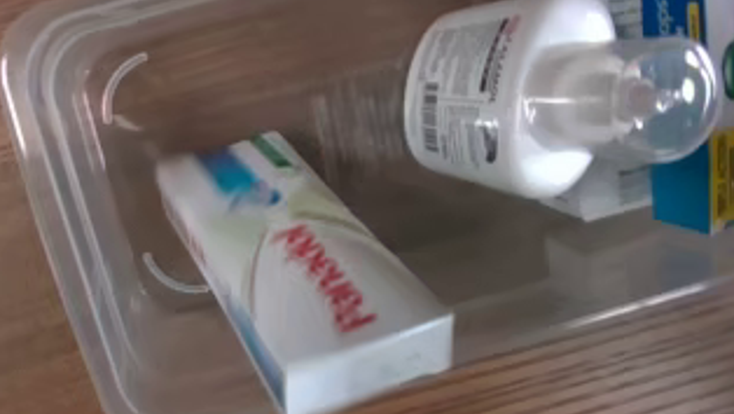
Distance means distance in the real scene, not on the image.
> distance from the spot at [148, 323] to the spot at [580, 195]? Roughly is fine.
~0.18 metres
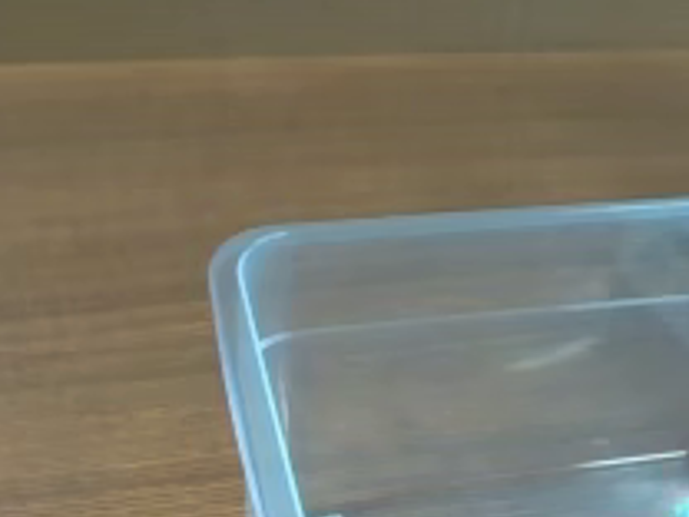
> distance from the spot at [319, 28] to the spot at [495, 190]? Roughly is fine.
~0.17 metres
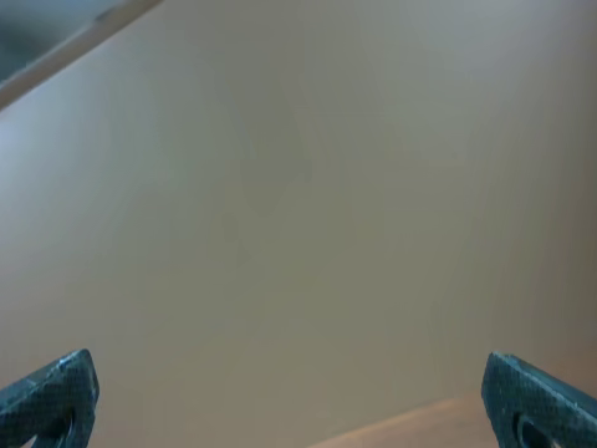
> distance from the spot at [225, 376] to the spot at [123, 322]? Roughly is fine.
~0.20 metres
